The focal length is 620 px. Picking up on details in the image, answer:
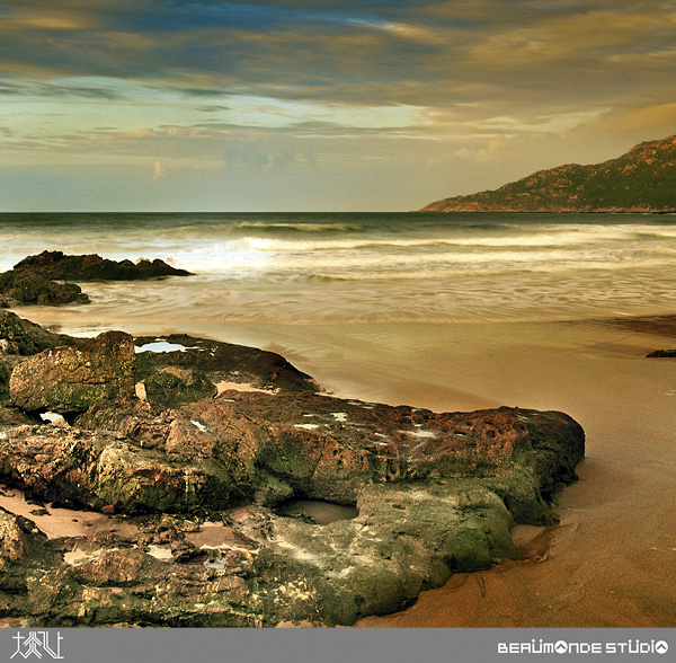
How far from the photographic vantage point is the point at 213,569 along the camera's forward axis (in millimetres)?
1771

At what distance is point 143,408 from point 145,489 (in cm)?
61

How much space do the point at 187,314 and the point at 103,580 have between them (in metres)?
6.28

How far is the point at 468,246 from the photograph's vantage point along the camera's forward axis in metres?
24.2

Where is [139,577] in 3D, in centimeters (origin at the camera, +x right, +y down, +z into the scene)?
(-56, 69, 172)

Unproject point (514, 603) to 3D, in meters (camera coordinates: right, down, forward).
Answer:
(0.52, 0.80, 1.82)

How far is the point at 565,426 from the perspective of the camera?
9.36 feet

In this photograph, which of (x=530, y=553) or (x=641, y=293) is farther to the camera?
(x=641, y=293)

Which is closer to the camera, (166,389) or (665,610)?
(665,610)

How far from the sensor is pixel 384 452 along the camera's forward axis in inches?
94.2

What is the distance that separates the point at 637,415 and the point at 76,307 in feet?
24.1

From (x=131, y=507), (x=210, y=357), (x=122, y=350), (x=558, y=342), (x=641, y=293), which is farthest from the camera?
(x=641, y=293)

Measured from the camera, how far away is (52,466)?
213 cm

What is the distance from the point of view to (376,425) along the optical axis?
105 inches

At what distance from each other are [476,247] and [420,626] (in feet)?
74.1

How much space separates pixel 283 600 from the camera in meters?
1.71

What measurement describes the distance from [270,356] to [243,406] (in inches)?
49.9

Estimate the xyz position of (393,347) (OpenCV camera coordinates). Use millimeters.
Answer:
(499, 146, 5508)

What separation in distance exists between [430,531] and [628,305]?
7505mm

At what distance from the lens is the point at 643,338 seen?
6012 mm

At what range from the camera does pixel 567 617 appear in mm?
1746

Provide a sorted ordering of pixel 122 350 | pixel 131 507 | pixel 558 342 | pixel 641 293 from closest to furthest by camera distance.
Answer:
1. pixel 131 507
2. pixel 122 350
3. pixel 558 342
4. pixel 641 293

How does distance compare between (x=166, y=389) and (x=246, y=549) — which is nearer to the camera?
(x=246, y=549)
